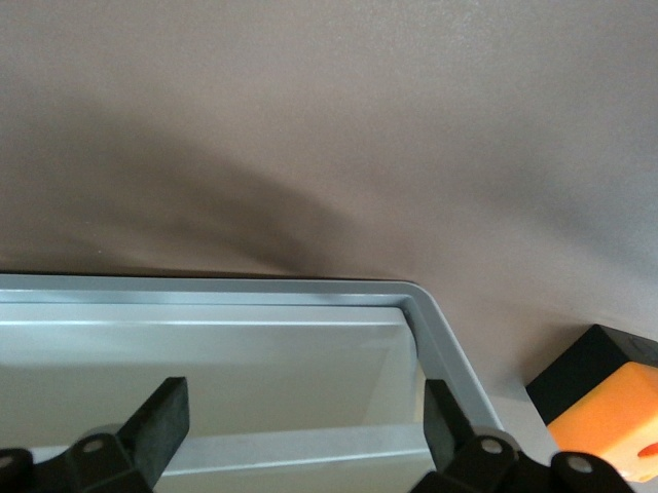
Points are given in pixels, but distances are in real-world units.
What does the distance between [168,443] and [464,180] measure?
6.43 inches

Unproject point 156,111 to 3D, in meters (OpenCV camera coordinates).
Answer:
(-0.068, -0.054, 0.154)

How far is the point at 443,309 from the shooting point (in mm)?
240

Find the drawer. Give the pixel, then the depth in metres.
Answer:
(207, 358), 0.193 metres

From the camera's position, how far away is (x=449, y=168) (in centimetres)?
18.5

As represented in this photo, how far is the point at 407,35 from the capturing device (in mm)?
149

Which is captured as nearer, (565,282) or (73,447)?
(73,447)

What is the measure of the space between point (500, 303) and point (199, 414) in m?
0.184

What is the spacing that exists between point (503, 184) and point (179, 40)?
0.502 ft

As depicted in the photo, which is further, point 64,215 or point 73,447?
point 64,215

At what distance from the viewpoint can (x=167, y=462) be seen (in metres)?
0.131

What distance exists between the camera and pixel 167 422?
131 millimetres

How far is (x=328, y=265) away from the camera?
0.209m

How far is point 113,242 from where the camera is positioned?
186mm

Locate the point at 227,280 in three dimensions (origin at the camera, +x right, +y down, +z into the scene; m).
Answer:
(-0.052, 0.015, 0.199)

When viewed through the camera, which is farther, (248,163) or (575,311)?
(575,311)

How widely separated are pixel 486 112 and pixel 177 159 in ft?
0.437

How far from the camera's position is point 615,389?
0.244 m
